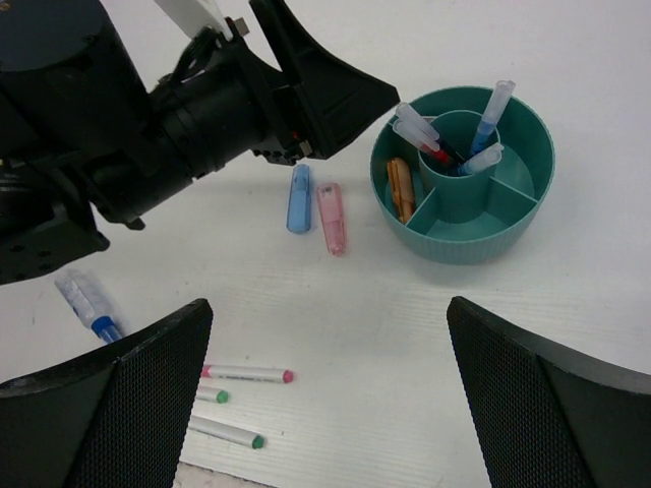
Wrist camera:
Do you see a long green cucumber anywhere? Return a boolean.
False
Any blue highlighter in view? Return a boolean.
True
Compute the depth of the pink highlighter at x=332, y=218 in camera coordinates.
About 44.2 cm
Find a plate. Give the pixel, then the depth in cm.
The camera can't see the plate from here.
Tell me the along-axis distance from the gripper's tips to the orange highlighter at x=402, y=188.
About 21.5 cm
